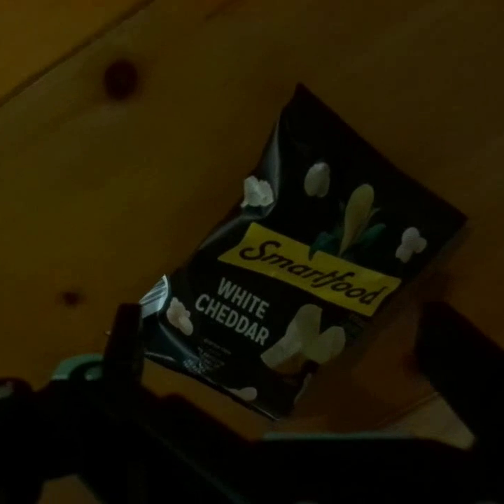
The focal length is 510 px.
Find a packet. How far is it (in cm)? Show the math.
Pixel: (337, 228)
Edges: (200, 380), (381, 154)
Span in pixels = sqrt((381 - 200)^2 + (380 - 154)^2) = 290 px
Actual span ≈ 14.7 cm
Distance = focal length * actual span / span in pixels = 510 * 14.7 / 290 = 25.9 cm
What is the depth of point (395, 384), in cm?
34.2
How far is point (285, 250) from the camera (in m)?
0.25
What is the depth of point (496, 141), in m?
0.28
